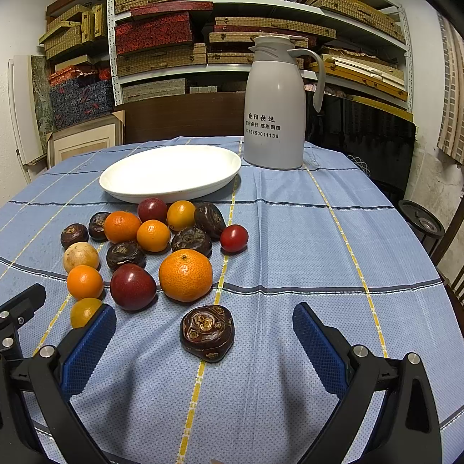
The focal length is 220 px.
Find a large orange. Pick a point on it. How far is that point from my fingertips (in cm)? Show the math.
Where the fingertips would meet: at (207, 303), depth ≈ 12.9 cm
Large orange: at (185, 273), depth ≈ 17.2 cm
Forward = object depth − fingertip depth = 17.2 − 12.9 = 4.3 cm
Right of the fingertips ≈ -1.7 cm
Down from the fingertips ≈ -1.3 cm
Distance = √(forward² + right² + down²) = √(4.3² + (-1.7)² + (-1.3)²) = 4.8 cm
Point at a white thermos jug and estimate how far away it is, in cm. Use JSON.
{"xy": [274, 124], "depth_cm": 37.1}
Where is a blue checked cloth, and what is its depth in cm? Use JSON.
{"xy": [264, 405], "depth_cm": 11.5}
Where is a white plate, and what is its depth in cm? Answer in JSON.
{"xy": [171, 174], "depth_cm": 41.2}
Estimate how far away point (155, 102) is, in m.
1.055
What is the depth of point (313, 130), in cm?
99.1
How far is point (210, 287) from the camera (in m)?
0.187
